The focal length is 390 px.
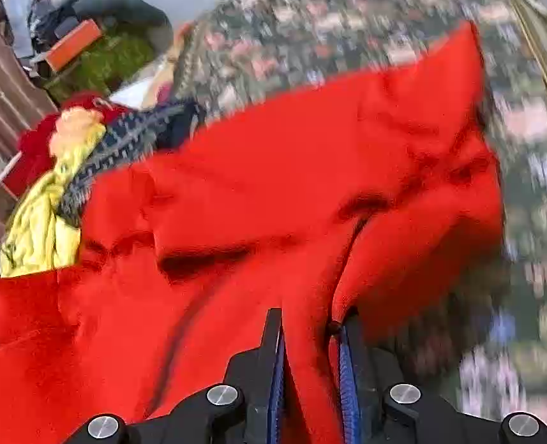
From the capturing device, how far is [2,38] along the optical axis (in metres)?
1.57

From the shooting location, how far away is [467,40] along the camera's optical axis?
30.9cm

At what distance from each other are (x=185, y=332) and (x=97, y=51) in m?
1.78

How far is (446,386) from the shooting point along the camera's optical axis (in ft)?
0.54

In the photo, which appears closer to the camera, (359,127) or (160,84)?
(359,127)

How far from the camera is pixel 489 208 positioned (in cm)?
24.6

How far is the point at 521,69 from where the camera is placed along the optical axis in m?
0.34

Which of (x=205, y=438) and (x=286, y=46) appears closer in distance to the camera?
(x=205, y=438)

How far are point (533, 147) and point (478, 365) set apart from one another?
0.20m

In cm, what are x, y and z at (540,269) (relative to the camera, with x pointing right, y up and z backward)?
(16.4, -3.1, -20.0)

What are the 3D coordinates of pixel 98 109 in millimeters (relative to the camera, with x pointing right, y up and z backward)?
(-428, 267, -855)

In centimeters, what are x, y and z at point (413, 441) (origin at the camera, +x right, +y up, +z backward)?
(2.7, -4.4, -6.6)

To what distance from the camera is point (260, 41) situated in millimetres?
694

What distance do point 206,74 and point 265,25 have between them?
6.23 inches

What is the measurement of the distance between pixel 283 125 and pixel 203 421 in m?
0.37

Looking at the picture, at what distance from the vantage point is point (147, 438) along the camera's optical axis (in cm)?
6.9

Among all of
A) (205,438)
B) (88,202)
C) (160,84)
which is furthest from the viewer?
(160,84)

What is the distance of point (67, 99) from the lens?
5.748 ft

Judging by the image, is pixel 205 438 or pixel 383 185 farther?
pixel 383 185

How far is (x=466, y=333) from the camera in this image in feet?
0.59

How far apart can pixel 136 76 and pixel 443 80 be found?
1264 mm

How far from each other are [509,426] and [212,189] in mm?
328

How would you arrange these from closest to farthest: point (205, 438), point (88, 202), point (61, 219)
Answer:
point (205, 438) → point (88, 202) → point (61, 219)
